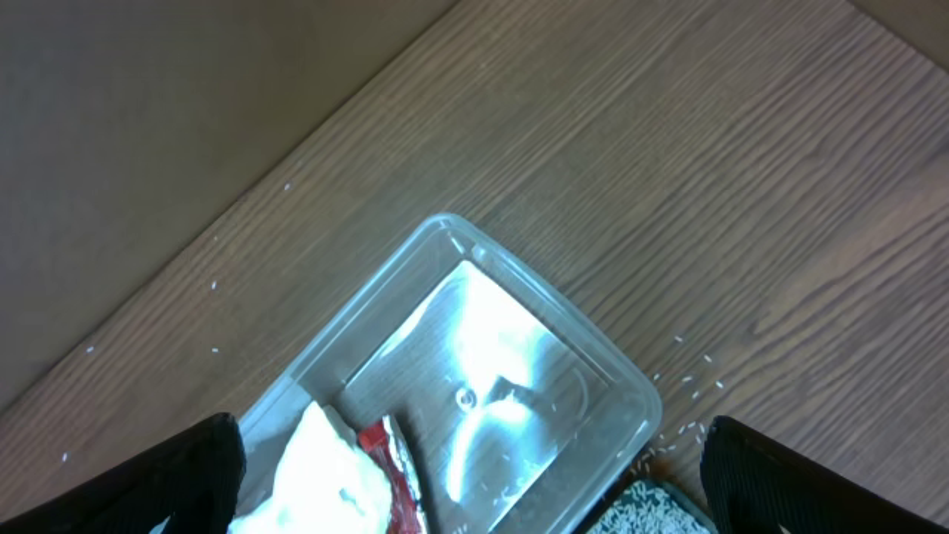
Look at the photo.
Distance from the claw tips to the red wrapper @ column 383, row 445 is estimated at 0.285 m.
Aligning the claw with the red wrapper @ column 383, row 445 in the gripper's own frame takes 0.066 m to the left and 0.197 m down.
